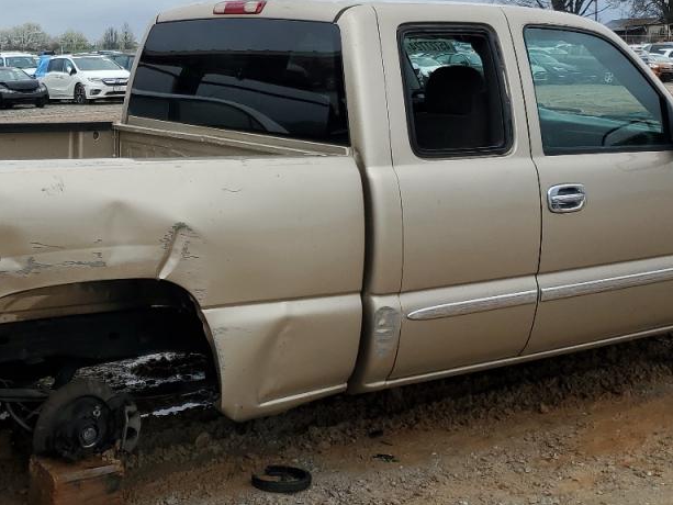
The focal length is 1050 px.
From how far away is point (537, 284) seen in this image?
178 inches

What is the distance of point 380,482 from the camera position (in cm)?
434

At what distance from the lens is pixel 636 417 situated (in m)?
5.22

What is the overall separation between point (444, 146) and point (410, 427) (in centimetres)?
138

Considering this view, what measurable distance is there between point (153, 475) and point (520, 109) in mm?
2150

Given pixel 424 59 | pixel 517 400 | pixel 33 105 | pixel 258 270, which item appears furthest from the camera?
pixel 33 105

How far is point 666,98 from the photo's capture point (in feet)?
16.4

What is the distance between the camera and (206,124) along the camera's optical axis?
471 cm

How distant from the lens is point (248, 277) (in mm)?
3669

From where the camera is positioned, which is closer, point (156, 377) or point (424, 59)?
point (424, 59)

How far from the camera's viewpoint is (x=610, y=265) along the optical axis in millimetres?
4798

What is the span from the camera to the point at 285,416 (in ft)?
16.1

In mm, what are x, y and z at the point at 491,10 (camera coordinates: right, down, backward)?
(651, -1030, -4592)

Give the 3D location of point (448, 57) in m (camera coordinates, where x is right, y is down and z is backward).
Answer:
(0.46, -0.81, -4.46)

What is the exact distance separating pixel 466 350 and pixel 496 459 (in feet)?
1.86

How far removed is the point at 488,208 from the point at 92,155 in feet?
7.07

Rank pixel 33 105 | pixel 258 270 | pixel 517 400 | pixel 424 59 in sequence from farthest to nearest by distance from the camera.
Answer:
pixel 33 105, pixel 517 400, pixel 424 59, pixel 258 270

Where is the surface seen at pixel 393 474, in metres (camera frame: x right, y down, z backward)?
(0.23, 0.92, -4.42)

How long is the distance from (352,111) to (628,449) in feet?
6.65

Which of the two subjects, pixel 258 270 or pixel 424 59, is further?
pixel 424 59

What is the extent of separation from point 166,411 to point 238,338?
1.31 metres

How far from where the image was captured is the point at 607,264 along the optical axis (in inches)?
188

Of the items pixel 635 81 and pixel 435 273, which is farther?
pixel 635 81
